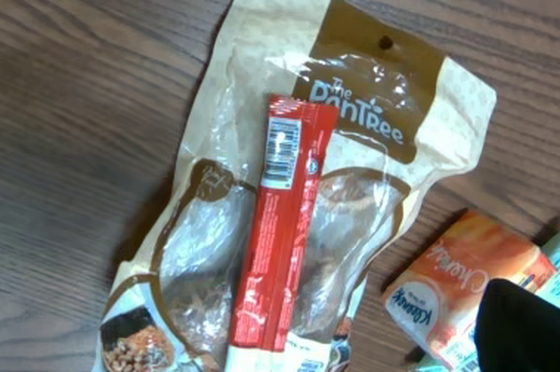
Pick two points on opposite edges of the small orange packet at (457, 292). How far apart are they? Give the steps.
True size ≈ 7.5 cm
Edges: (413, 337), (517, 234)
Size in pixels = √((517 - 413)² + (337 - 234)²) = 146 px
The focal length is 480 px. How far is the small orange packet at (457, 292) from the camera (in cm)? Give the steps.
Distance = focal length · true size / size in pixels = 480 · 7.5 / 146 = 24.7 cm
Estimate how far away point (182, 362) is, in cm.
24.4
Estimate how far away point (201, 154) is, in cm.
24.4
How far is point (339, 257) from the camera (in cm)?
24.8
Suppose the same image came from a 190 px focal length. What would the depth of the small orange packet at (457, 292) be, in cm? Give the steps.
Distance = focal length · true size / size in pixels = 190 · 7.5 / 146 = 9.8 cm
